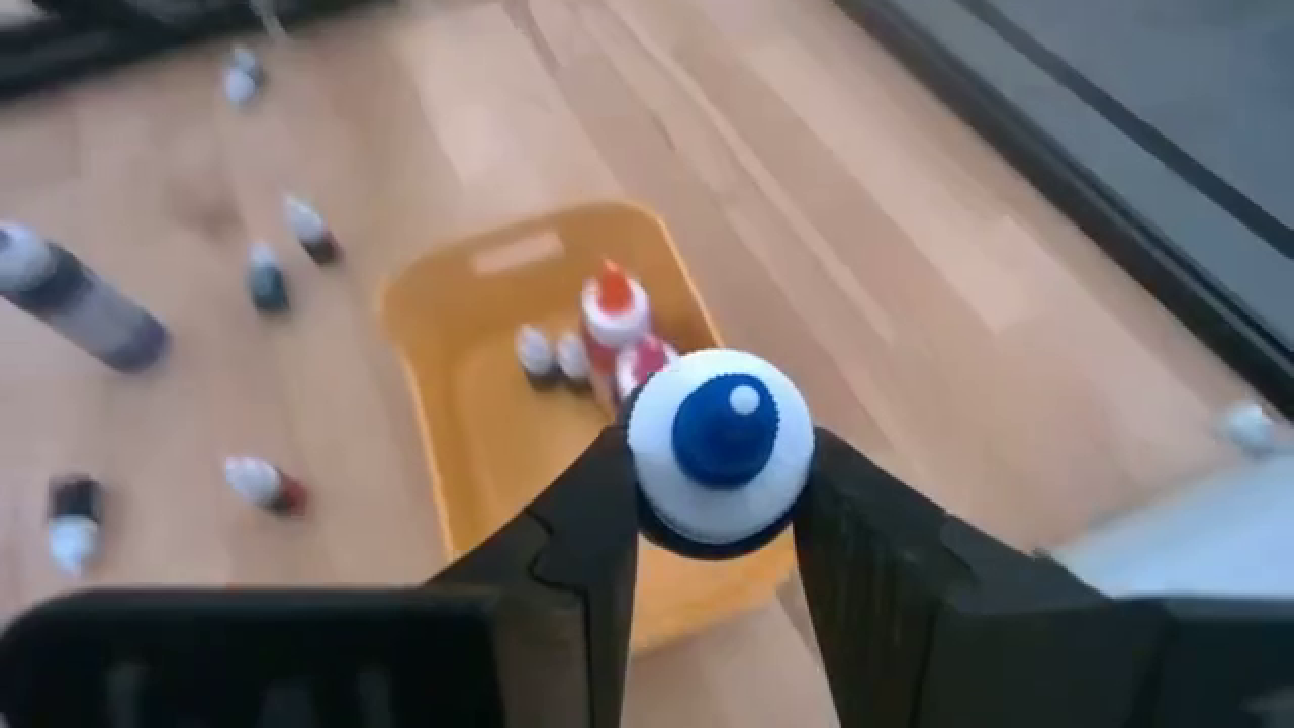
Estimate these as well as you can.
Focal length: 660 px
the blue-tipped bottle @ (716,417) real width (cm)	2.6
lens-to-blue-tipped bottle @ (716,417) distance (cm)	8.5
